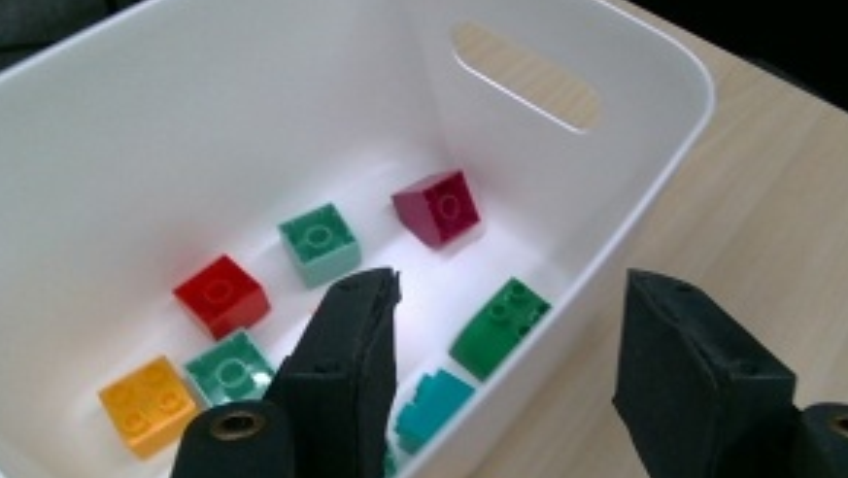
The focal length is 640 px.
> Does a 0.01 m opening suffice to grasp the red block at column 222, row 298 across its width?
Nope.
